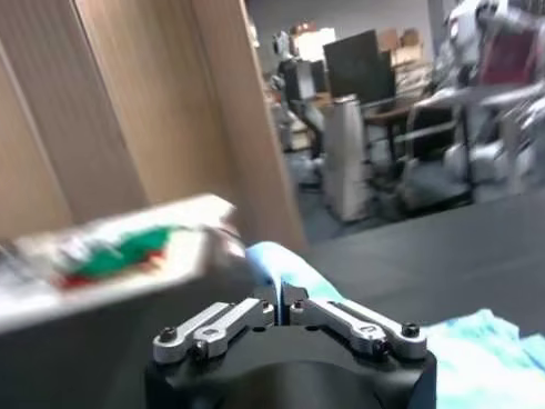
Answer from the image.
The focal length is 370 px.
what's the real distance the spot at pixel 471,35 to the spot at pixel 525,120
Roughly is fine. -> Around 3 feet.
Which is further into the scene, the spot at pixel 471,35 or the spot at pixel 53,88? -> My answer is the spot at pixel 471,35.
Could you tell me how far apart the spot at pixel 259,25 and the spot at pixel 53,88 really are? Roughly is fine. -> Straight line: 18 feet.
